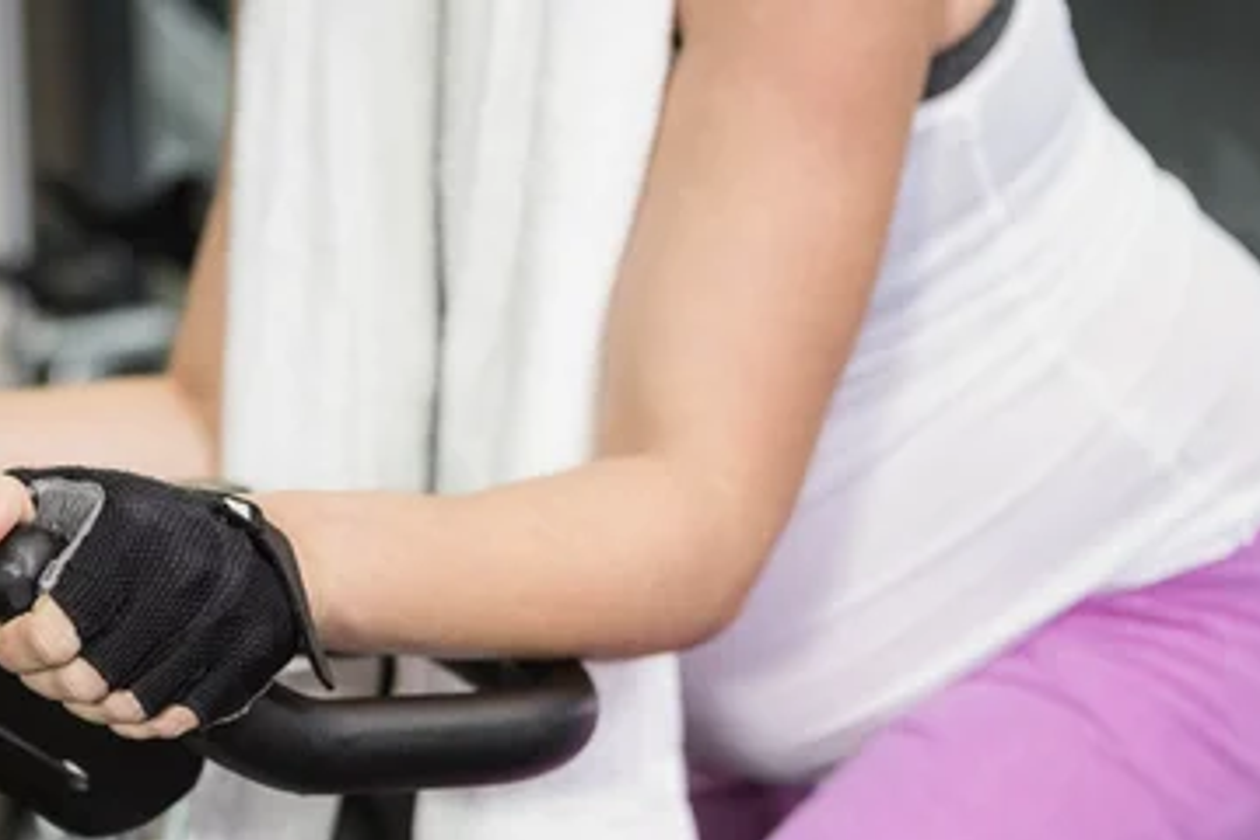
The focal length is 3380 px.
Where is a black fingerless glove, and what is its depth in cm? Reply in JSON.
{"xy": [173, 589], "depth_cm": 104.9}
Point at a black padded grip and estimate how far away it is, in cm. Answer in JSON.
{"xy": [365, 733], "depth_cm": 115.8}
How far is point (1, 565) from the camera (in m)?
1.039
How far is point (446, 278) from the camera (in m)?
1.390
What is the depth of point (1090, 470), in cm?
139.3
